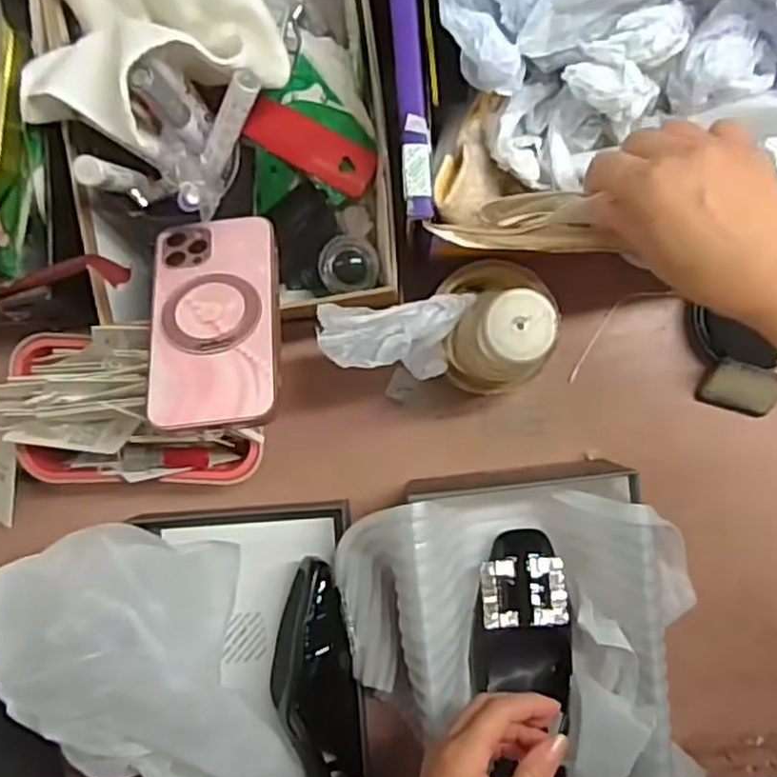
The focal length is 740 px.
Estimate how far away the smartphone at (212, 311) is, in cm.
44.2
